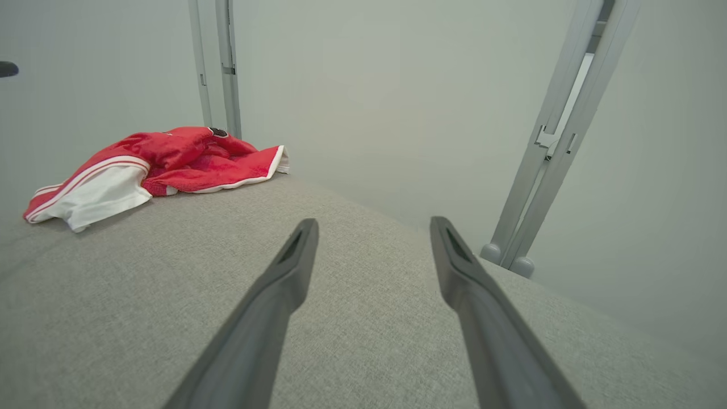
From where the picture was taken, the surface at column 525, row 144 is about 523 millimeters away.
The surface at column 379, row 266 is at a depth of 305 millimeters.
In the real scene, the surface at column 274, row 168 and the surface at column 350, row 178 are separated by 340 millimeters, point to point.
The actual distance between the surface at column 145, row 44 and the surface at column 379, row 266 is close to 1027 millimeters.
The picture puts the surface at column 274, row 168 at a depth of 502 millimeters.
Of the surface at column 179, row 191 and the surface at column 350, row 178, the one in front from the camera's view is the surface at column 179, row 191.
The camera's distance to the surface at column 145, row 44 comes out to 825 millimeters.
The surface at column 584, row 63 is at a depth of 441 millimeters.
